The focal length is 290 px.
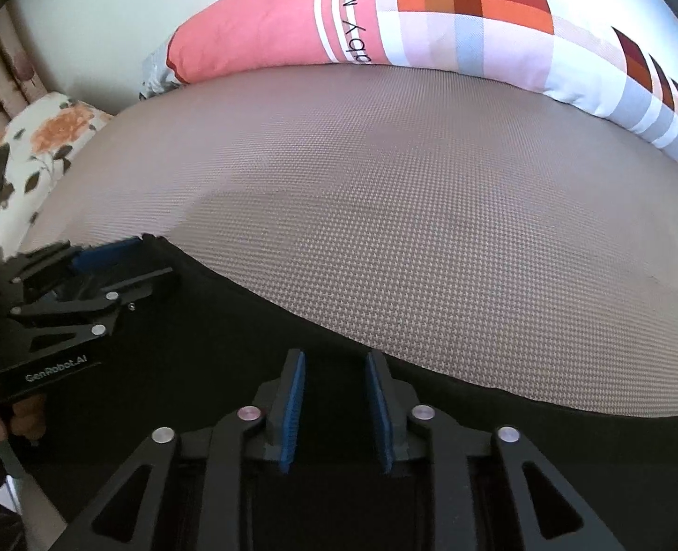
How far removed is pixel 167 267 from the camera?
6.54 inches

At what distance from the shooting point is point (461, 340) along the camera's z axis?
0.423 ft

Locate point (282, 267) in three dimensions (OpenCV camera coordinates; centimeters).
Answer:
(-3.2, -0.5, 16.3)

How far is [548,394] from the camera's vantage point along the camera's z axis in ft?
0.35

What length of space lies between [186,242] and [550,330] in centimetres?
23.6

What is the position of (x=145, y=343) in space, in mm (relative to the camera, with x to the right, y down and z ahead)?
(-118, 40, 145)

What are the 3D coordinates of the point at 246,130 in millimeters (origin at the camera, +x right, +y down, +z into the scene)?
(-88, -140, 244)

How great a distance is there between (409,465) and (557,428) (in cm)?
9.4

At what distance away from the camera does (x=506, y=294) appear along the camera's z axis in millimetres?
135

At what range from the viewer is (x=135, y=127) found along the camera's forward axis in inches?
13.40

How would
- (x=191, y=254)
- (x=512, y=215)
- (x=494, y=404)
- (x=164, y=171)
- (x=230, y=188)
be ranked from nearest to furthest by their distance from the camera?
1. (x=494, y=404)
2. (x=512, y=215)
3. (x=191, y=254)
4. (x=230, y=188)
5. (x=164, y=171)

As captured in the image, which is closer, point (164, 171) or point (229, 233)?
point (229, 233)

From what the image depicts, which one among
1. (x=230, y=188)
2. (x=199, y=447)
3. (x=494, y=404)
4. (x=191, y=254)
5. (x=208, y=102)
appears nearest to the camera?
(x=199, y=447)

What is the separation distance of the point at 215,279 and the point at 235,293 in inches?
0.73

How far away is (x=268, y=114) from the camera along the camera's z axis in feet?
0.83

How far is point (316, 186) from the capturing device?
0.19 m

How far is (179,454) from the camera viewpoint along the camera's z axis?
6.0cm

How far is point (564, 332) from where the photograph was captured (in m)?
0.12

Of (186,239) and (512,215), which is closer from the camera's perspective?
(512,215)

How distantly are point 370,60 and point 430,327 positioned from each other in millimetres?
310

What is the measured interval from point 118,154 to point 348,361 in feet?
1.40

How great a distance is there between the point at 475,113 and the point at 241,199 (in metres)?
0.22

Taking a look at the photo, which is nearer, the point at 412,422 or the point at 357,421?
the point at 412,422
